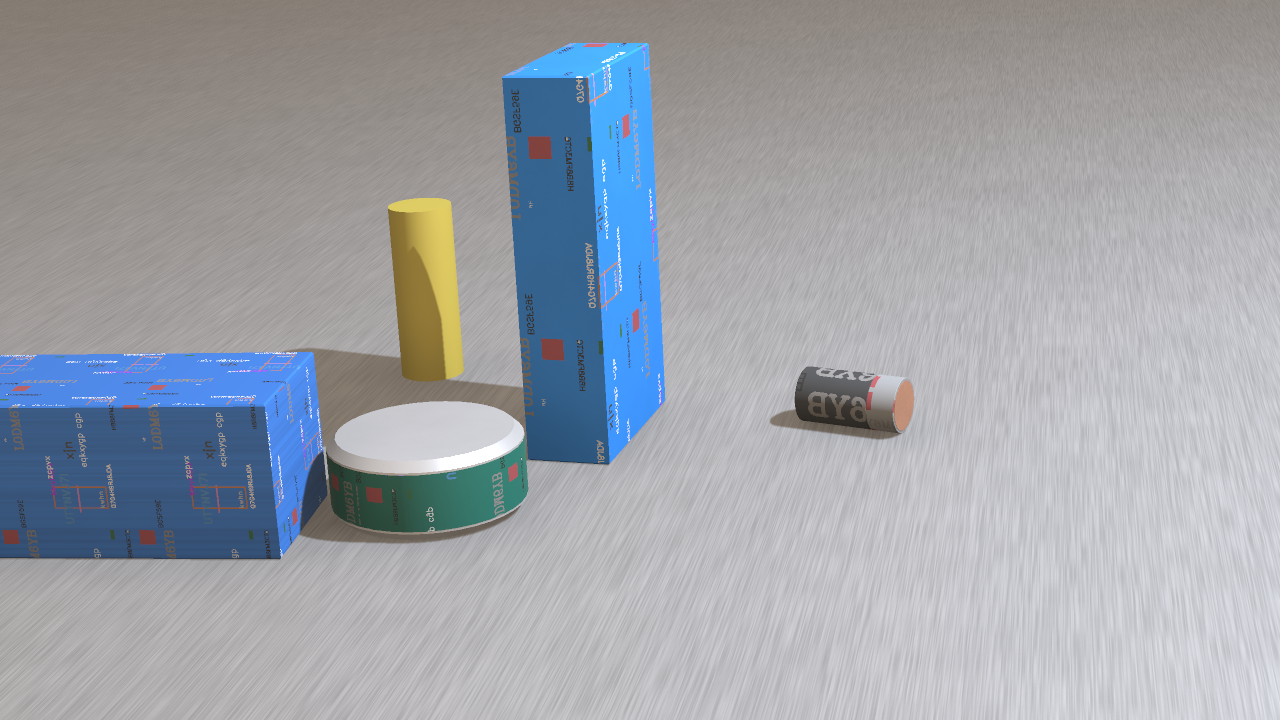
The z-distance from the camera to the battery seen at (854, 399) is 37.4 inches.
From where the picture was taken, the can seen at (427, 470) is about 33.3 inches away.
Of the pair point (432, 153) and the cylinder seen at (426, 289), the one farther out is point (432, 153).
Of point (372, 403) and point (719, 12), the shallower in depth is point (372, 403).
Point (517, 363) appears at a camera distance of 42.8 inches.
